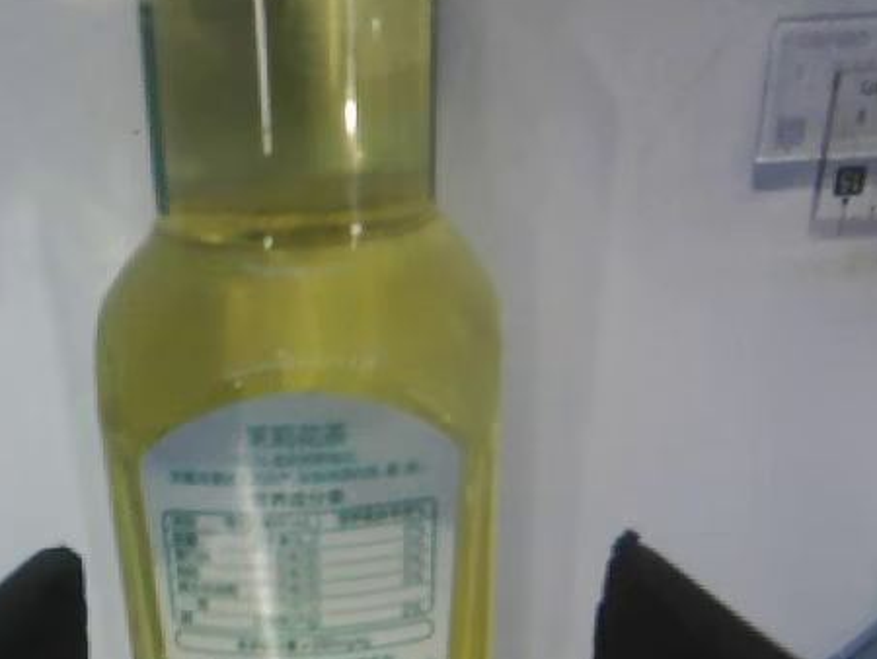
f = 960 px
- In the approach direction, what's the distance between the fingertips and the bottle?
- About 1.2 cm.
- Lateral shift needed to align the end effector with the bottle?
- For the bottle: 0.6 cm to the left.
